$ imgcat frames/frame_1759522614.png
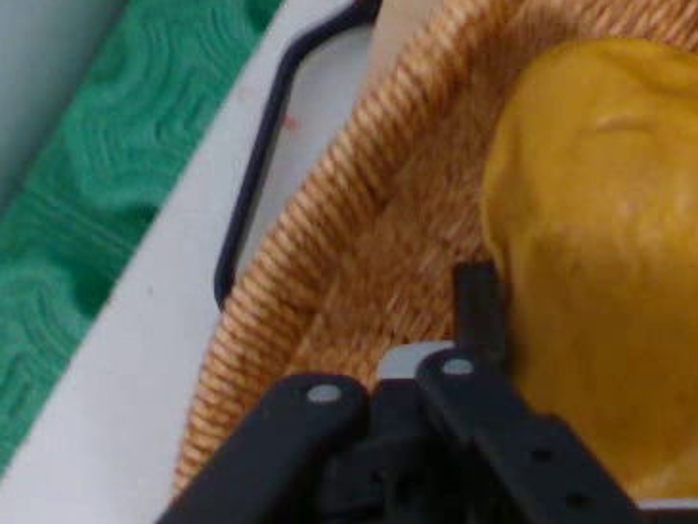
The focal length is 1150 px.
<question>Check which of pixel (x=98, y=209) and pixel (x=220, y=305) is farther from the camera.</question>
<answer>pixel (x=98, y=209)</answer>
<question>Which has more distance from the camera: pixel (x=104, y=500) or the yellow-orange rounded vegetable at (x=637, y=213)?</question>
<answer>pixel (x=104, y=500)</answer>
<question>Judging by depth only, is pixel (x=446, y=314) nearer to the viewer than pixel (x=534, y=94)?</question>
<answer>no</answer>
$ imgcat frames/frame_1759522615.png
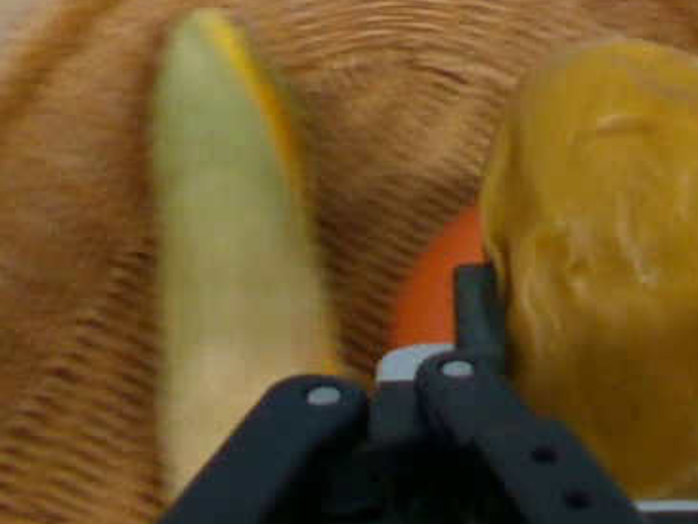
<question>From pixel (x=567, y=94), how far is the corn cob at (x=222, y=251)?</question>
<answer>18.1 cm</answer>
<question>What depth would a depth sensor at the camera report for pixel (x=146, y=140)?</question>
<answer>38.7 cm</answer>
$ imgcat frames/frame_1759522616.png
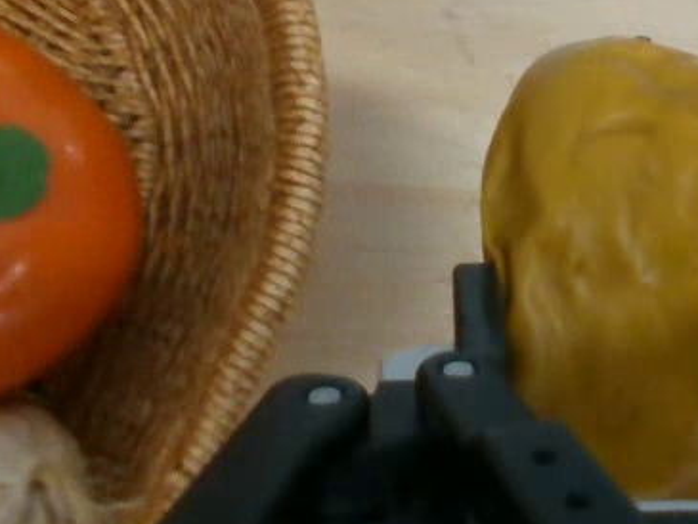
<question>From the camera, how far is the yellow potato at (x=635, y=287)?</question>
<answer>16.9 cm</answer>
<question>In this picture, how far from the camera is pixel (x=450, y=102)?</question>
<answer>35.7 cm</answer>
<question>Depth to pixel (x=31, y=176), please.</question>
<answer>27.2 cm</answer>
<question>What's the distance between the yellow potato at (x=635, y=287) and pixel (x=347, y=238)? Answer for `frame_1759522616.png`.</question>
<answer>18.5 cm</answer>
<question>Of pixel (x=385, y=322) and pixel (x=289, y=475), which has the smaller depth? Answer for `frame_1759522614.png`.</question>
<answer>pixel (x=289, y=475)</answer>
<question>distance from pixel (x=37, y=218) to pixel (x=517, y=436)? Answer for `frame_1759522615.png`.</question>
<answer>28.0 cm</answer>
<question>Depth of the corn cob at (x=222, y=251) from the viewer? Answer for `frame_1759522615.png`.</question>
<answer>34.7 cm</answer>
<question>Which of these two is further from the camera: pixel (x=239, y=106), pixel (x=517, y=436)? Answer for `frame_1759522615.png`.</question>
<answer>pixel (x=239, y=106)</answer>
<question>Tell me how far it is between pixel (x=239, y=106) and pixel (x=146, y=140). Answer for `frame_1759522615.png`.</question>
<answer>4.4 cm</answer>
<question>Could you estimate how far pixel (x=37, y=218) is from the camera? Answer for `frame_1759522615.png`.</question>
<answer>37.6 cm</answer>
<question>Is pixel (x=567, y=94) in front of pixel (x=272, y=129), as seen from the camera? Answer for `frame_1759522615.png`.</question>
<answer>yes</answer>
